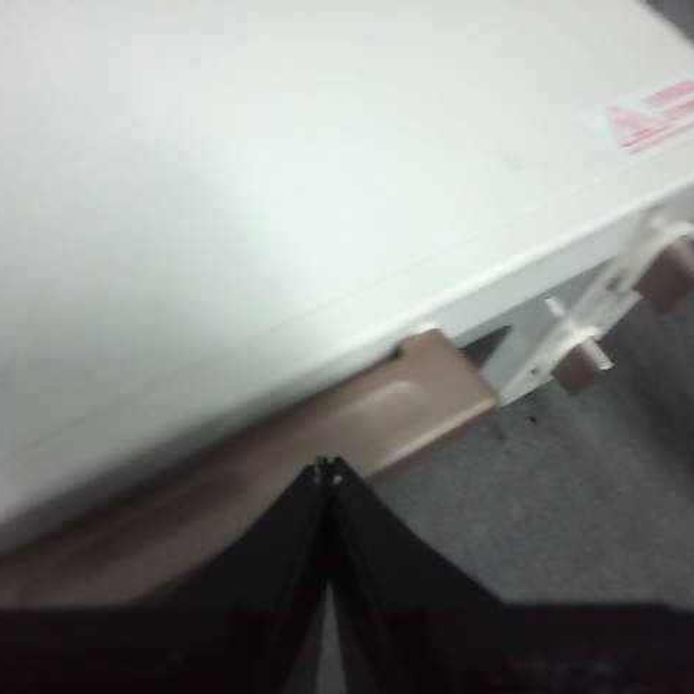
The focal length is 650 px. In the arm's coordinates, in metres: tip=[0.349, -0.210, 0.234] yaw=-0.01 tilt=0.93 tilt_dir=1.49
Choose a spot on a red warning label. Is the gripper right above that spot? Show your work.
Red warning label: pixel (660, 113)
Where the gripper would land: (326, 528)
Gap right in the image ≈ 0.104 m
Gap up in the image ≈ 0.132 m
Image right, in the arm's axes = (cos(yaw), sin(yaw)) = (cos(-0.01), sin(-0.01)) = (1.000, -0.010)
Image up, in the arm's axes = (-sin(yaw), cos(yaw)) = (0.010, 1.000)
Move = gap right × image right + gap up × image up = 0.104 × (1.000, -0.010) + 0.132 × (0.010, 1.000) = (0.105, 0.131) m
Goal = tip + move = (0.349, -0.210) + (0.105, 0.131) = (0.454, -0.079) m
Length of the move = √(0.105² + 0.131²) = 0.168 m
Lined up (within 0.02 m)? 0.168 ≥ 0.02, so no
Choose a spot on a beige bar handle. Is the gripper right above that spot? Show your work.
Beige bar handle: pixel (286, 463)
Where the gripper would land: (326, 528)
Gap right in the image ≈ -0.008 m
Gap up in the image ≈ 0.019 m
Image right, in the arm's axes = (cos(yaw), sin(yaw)) = (cos(-0.01), sin(-0.01)) = (1.000, -0.010)
Image up, in the arm's axes = (-sin(yaw), cos(yaw)) = (0.010, 1.000)
Move = gap right × image right + gap up × image up = -0.008 × (1.000, -0.010) + 0.019 × (0.010, 1.000) = (-0.008, 0.019) m
Goal = tip + move = (0.349, -0.210) + (-0.008, 0.019) = (0.341, -0.191) m
Length of the move = √((-0.008)² + 0.019²) = 0.021 m
Lined up (within 0.02 m)? 0.021 ≥ 0.02, so no
